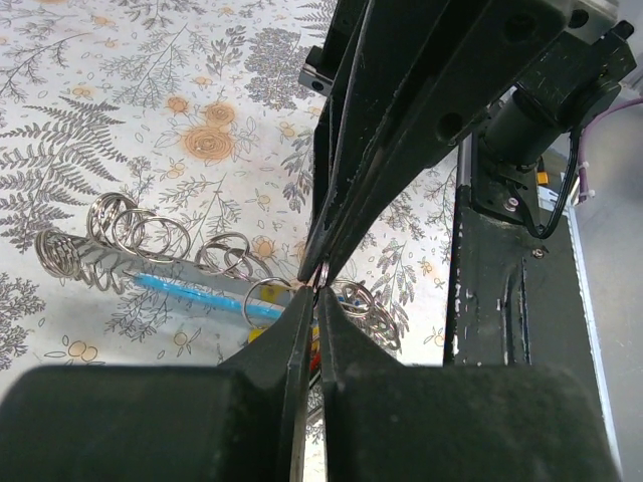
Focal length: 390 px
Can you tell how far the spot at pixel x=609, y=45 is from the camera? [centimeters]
Approximately 29.1cm

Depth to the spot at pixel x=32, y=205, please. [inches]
Approximately 10.7in

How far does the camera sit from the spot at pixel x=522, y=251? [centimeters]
Approximately 35.8cm

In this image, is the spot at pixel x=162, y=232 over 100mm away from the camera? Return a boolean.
True

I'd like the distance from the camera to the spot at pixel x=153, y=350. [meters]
Approximately 0.239m

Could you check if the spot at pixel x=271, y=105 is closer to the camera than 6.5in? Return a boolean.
False

